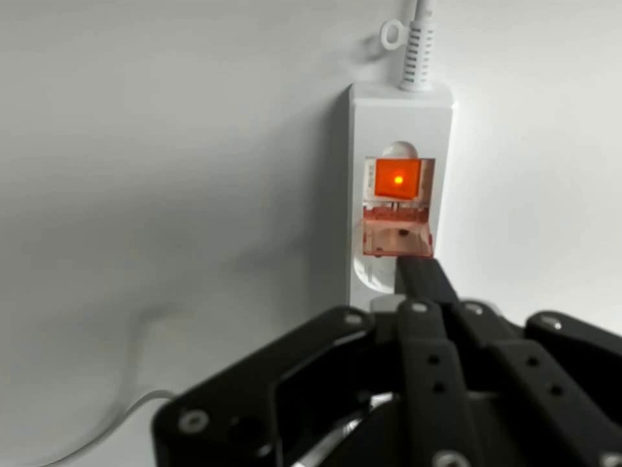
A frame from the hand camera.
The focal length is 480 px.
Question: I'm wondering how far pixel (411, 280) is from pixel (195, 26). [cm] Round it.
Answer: 17 cm or so.

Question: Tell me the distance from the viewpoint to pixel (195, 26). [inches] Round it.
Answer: Its depth is about 9 in.

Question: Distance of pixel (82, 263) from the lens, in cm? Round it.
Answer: 32 cm, roughly.

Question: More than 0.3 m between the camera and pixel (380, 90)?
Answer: No.

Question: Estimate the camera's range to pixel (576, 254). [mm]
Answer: Estimated at 279 mm.

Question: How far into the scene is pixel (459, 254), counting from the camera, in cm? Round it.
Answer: Depth: 29 cm.

